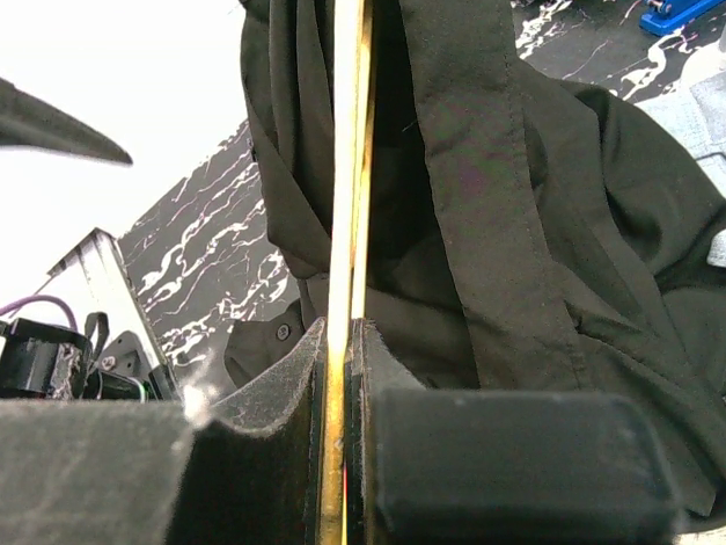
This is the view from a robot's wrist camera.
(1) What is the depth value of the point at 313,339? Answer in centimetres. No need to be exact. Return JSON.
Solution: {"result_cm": 12}
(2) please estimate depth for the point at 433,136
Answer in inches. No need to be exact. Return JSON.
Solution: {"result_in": 7}
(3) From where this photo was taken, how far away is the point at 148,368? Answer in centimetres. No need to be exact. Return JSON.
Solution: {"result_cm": 47}
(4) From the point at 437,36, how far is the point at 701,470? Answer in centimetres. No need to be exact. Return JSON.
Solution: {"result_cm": 23}
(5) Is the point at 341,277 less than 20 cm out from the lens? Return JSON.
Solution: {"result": true}
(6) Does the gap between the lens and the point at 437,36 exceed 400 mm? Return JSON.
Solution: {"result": false}
